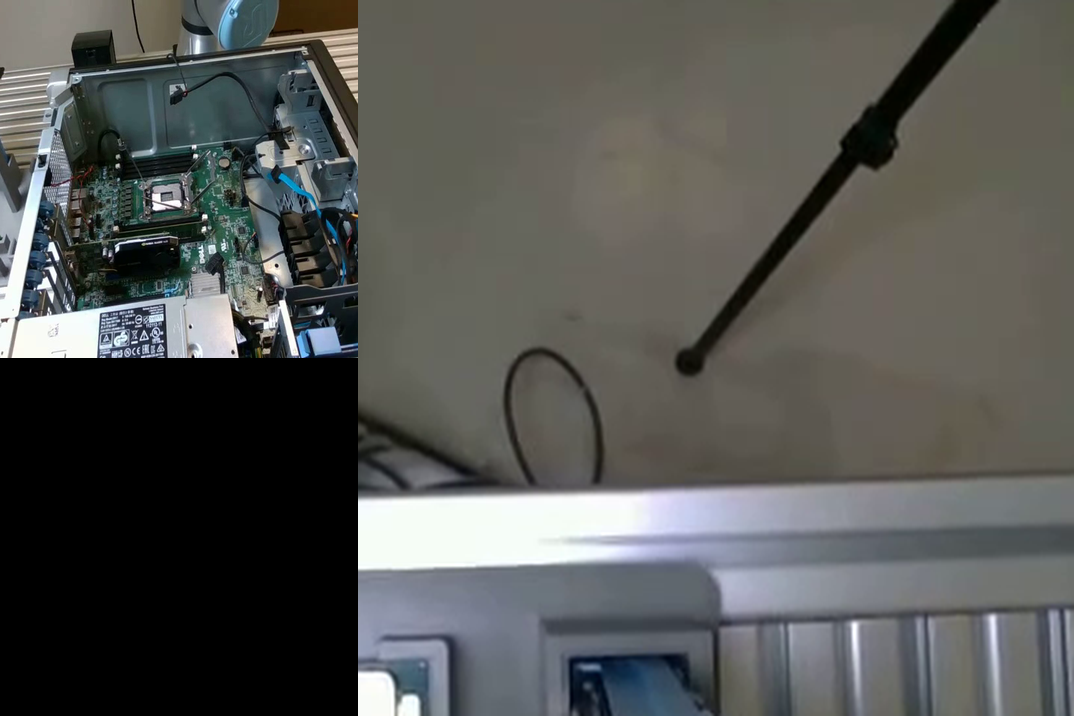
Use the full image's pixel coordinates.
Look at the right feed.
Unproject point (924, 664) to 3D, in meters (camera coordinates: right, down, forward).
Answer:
(0.057, 0.085, 0.286)

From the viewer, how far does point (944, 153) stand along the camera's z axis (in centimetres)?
127.9

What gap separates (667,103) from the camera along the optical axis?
3.997 feet

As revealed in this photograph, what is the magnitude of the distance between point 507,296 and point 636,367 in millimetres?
162

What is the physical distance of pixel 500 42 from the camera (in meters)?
1.191

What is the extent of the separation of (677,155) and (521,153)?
17.9 cm

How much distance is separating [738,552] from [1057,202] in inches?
43.90

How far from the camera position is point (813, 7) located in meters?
1.278

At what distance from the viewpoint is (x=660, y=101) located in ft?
3.993

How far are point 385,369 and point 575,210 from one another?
0.916 feet

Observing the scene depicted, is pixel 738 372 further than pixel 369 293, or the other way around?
pixel 738 372

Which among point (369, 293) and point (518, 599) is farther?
point (369, 293)

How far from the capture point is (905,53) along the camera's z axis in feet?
4.236

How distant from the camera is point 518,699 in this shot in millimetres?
256

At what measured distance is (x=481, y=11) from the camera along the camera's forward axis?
119.4 cm

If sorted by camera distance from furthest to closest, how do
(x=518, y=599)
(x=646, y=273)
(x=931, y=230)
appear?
(x=931, y=230) → (x=646, y=273) → (x=518, y=599)

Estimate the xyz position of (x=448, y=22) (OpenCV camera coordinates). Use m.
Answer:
(-0.308, -0.383, 1.183)
